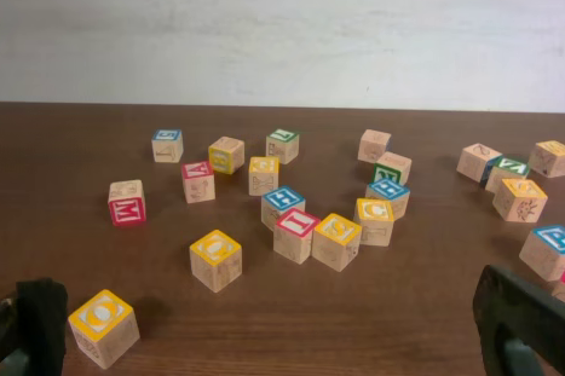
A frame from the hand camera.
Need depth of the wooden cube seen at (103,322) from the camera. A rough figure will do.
Approximately 25 cm.
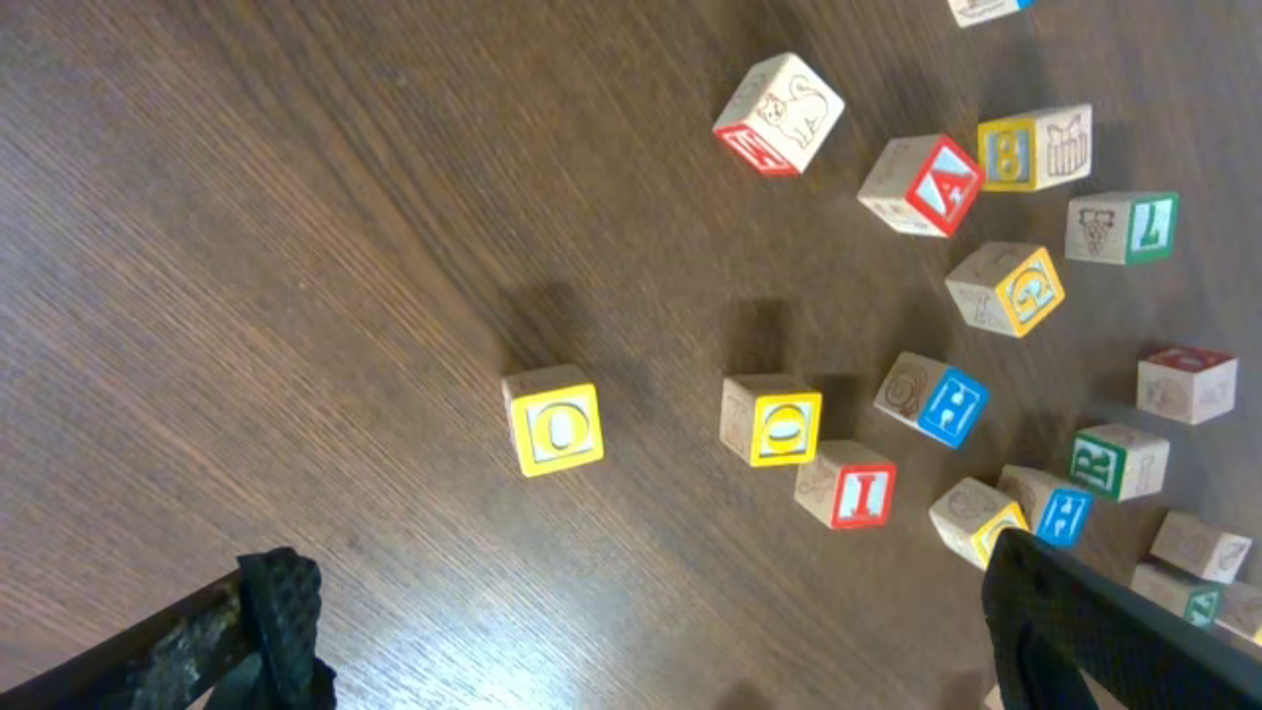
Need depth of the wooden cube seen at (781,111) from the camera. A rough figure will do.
Approximately 23 cm.
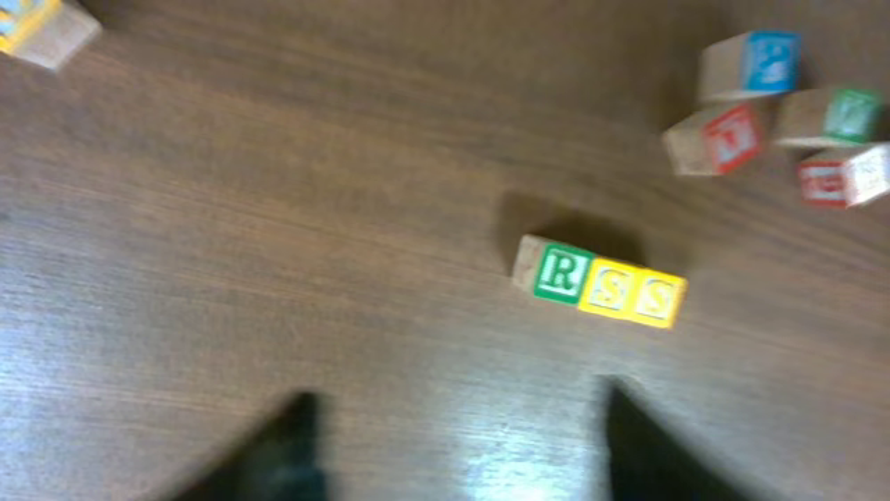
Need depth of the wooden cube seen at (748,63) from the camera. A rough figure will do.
Approximately 24 cm.
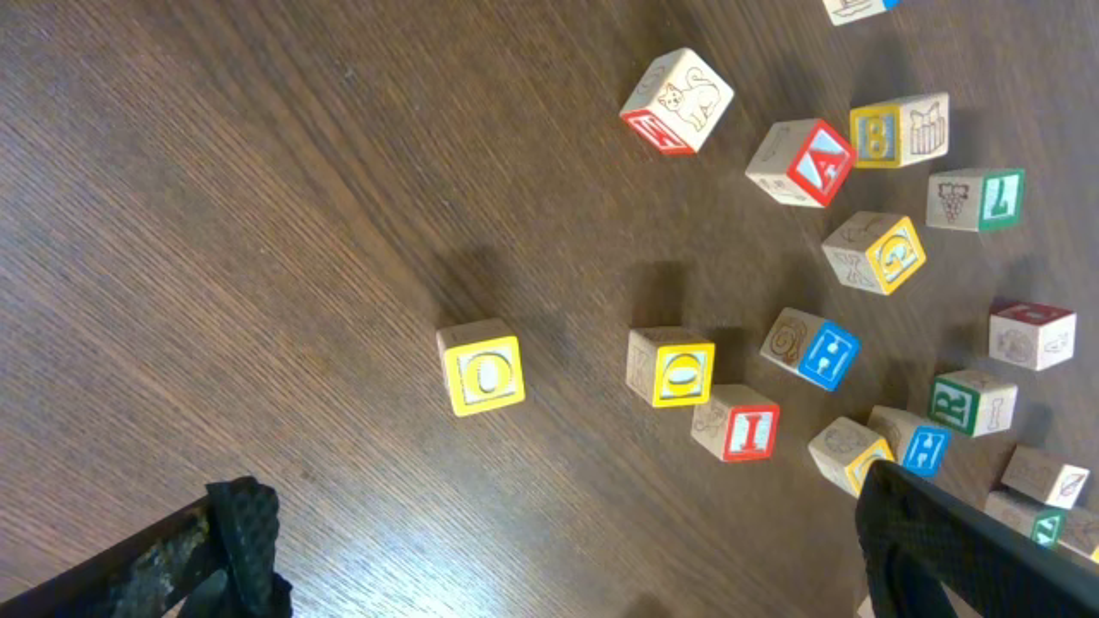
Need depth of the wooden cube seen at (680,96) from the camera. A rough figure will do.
Approximately 23 cm.
